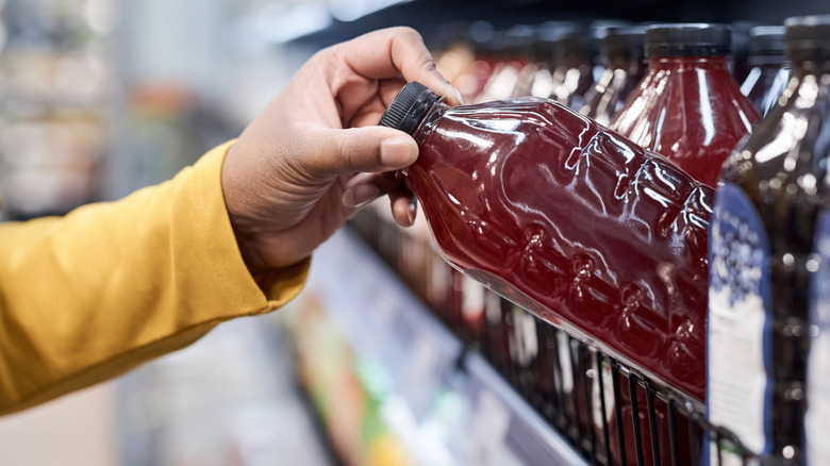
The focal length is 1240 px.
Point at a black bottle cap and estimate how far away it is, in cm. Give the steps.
Position in the image: (687, 39)
Edges: (645, 40), (731, 39)
Apparent span = sqrt((731 - 645)**2 + (40 - 39)**2) = 86 px
Real span ~ 4.6 cm
Distance from the camera = focal length * real span / apparent span = 1240 * 4.6 / 86 = 66.3 cm
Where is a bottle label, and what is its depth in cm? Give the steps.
Position in the image: (739, 319)
Edges: (734, 185), (747, 447)
Apparent span = sqrt((747 - 734)**2 + (447 - 185)**2) = 262 px
Real span ~ 11.1 cm
Distance from the camera = focal length * real span / apparent span = 1240 * 11.1 / 262 = 52.5 cm
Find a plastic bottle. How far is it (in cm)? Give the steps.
Position in the image: (566, 223)
Edges: (397, 96), (703, 326)
Apparent span = sqrt((703 - 397)**2 + (326 - 96)**2) = 383 px
Real span ~ 19.8 cm
Distance from the camera = focal length * real span / apparent span = 1240 * 19.8 / 383 = 64.1 cm
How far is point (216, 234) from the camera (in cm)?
94.0
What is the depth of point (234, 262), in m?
0.951
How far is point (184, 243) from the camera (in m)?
0.975
